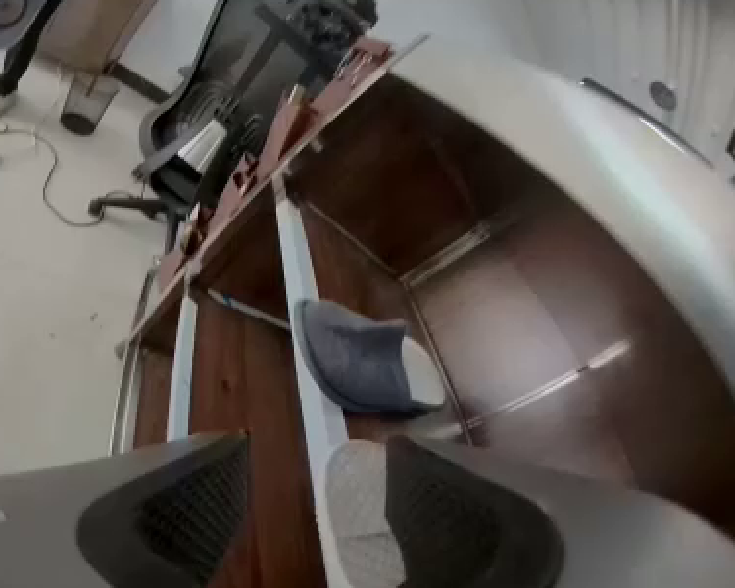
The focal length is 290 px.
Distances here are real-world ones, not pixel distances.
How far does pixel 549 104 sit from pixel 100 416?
104.9 centimetres

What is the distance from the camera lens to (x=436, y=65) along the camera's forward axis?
324 mm

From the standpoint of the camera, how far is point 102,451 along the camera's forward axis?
1.727ft

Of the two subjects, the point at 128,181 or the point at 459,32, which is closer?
the point at 128,181

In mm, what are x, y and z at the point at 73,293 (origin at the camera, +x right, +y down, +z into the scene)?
(-898, 2, 648)

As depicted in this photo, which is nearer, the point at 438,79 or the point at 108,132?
the point at 438,79

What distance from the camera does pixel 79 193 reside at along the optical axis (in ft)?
2.615

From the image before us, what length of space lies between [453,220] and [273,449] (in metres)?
0.570

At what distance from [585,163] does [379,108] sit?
0.307 metres

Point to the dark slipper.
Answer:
(367, 355)

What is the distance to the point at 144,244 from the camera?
0.969 m

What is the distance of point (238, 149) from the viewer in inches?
30.65

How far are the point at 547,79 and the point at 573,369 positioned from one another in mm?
470

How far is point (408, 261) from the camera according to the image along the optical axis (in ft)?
2.227

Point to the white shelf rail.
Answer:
(302, 355)

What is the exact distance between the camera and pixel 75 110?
867 mm

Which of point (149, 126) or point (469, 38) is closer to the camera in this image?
point (149, 126)

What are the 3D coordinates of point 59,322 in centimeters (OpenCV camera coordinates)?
(-87.1, 8.9, 57.7)

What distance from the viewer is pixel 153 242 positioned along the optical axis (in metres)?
1.014
